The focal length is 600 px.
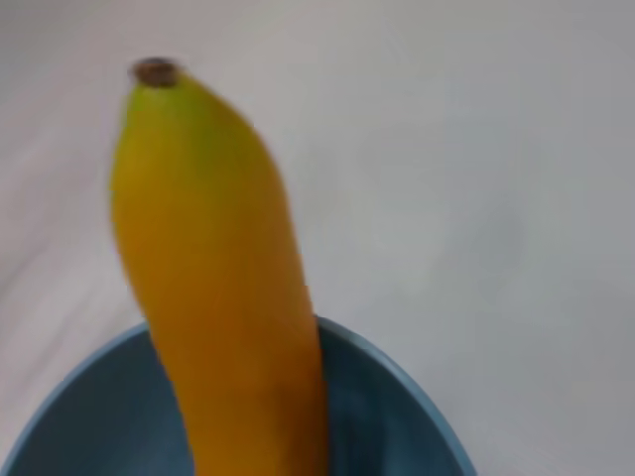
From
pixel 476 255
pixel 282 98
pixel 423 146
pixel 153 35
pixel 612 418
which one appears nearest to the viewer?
pixel 612 418

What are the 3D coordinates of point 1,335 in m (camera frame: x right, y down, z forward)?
(-0.216, 0.064, 0.406)

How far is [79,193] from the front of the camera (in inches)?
18.49

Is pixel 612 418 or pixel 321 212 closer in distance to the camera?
pixel 612 418

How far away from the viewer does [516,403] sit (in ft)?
0.906

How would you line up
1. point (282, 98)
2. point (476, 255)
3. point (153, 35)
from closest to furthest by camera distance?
1. point (476, 255)
2. point (282, 98)
3. point (153, 35)

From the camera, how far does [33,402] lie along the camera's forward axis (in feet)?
1.198

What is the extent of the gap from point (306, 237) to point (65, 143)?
0.874 feet

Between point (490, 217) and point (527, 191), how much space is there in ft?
0.085

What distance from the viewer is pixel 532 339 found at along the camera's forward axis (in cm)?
29.1

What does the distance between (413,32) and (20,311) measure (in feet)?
1.132

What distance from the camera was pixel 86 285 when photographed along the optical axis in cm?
40.9

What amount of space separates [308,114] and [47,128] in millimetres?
255

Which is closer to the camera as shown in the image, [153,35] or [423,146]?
[423,146]

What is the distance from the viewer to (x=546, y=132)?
1.183ft

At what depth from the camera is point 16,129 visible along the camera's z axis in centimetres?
55.6

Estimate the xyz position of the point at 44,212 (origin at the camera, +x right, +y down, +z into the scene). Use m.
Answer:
(-0.217, -0.021, 0.470)

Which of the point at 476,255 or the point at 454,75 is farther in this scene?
the point at 454,75

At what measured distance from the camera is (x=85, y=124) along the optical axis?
1.718 ft

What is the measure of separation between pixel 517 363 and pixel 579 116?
16.2 centimetres

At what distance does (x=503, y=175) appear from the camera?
353 mm

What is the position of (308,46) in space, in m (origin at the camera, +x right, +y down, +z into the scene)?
(-0.013, -0.157, 0.488)

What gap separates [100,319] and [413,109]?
24.7 centimetres
